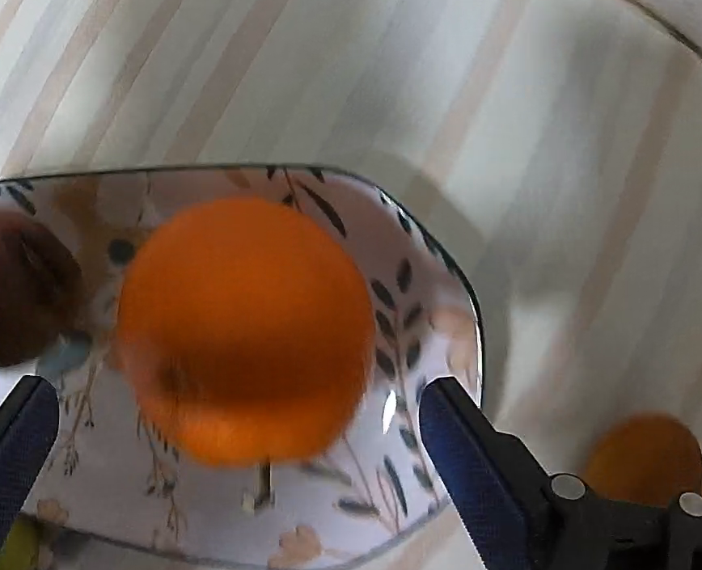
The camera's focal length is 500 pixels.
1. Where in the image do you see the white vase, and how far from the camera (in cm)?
I can't tell, because I don't see any white vase.
2. Let me know the depth of the floral plate at [443, 328]. (in cm) No need to be exact.
17 cm
3. Locate a big orange with one point.
[248, 328]
